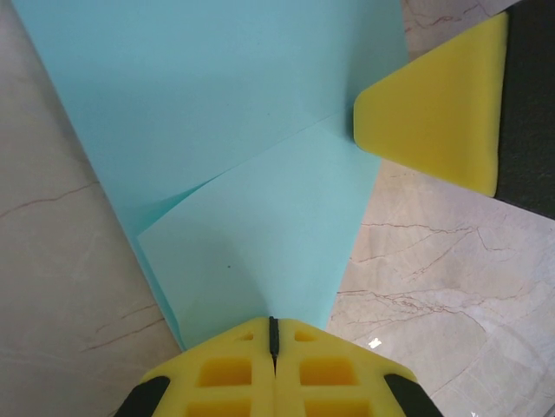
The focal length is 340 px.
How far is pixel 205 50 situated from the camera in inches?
2.91

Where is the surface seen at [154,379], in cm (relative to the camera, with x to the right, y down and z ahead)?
(-2.2, 3.1, 6.2)

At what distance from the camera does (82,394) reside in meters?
0.072

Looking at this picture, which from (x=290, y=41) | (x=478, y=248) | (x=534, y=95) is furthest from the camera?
(x=478, y=248)

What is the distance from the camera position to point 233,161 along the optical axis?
81 millimetres

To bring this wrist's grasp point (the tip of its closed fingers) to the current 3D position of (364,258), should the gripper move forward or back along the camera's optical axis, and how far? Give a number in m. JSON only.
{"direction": "forward", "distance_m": 0.019}

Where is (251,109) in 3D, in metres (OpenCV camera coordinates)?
(-0.005, -0.024, 0.081)

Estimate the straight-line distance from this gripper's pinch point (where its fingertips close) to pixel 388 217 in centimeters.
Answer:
5.5

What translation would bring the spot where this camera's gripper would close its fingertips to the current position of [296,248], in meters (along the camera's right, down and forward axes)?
(0.006, -0.025, 0.002)

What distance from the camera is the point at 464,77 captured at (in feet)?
0.222

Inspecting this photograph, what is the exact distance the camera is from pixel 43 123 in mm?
61

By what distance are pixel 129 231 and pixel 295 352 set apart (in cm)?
4.3

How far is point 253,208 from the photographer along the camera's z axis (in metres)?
0.085

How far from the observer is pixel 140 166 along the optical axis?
0.070 metres

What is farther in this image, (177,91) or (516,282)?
(516,282)

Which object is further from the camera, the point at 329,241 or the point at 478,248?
the point at 478,248

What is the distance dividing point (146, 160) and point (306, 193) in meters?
0.043

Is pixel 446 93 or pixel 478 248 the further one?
pixel 478 248

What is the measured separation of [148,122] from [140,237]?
0.080ft

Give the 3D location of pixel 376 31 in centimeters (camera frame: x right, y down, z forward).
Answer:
(3.0, -5.2, 9.8)

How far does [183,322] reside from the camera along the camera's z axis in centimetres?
8.1

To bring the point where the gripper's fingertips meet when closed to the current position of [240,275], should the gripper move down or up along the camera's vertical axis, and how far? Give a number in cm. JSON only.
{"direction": "up", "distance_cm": 1.8}

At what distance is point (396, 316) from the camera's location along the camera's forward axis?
12.6 cm

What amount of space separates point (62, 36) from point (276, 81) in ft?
0.148

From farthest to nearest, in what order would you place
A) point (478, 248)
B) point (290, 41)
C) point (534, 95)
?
point (478, 248)
point (290, 41)
point (534, 95)

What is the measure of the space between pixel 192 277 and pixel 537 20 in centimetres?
8.5

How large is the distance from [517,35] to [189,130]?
66 mm
